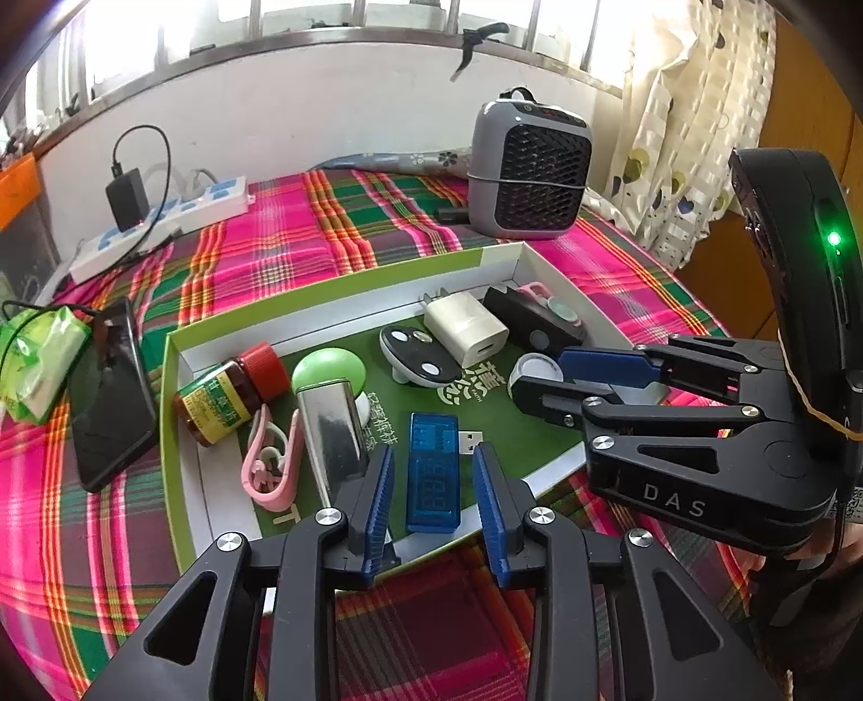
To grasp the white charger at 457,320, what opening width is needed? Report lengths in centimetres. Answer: 4.6 centimeters
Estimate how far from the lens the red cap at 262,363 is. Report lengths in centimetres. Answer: 14.0 centimeters
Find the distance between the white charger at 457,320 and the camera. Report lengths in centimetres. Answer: 18.1 centimeters
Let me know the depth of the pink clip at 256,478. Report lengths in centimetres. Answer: 11.9 centimeters
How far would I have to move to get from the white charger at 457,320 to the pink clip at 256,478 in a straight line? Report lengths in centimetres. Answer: 12.9 centimeters
